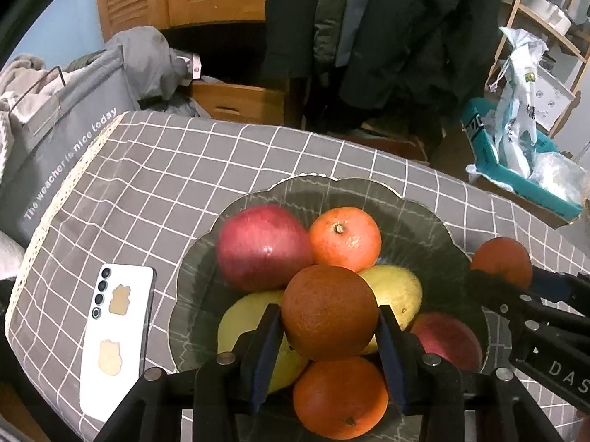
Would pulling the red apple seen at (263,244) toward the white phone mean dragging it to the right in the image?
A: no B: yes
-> A
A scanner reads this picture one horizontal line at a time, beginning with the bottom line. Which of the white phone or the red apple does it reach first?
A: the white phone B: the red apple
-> A
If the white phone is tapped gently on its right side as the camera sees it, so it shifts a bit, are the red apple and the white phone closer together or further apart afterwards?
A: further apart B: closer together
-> A
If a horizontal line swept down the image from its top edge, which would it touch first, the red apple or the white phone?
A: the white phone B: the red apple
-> B
